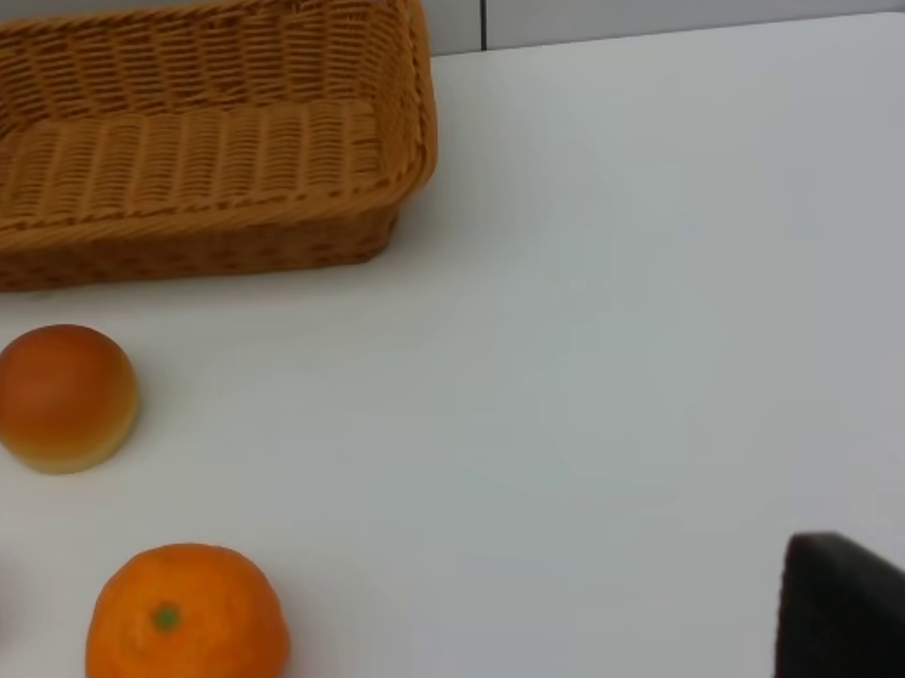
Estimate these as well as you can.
Looking from the bottom of the picture upward, is the orange seen at (187, 647) seen later than the red-orange peach-like fruit seen at (60, 400)? -> no
Should a hand pushing the orange seen at (187, 647) toward the gripper rest on its right side, camera's view? -> no
If only the right half of the picture were kept, would the light orange-tan wicker basket seen at (140, 246) be cropped out? -> yes
Ranking the objects by how close they appear to the image's bottom edge, closest first, does the red-orange peach-like fruit seen at (60, 400) rank above the orange seen at (187, 647)? -> no
Sorting detections by x ascending, would the light orange-tan wicker basket seen at (140, 246) come after or before an object sitting exactly at the image centre? -> before
From the camera's view, which way would the orange seen at (187, 647) have to be slid to move it away from the gripper, right or left? -> left
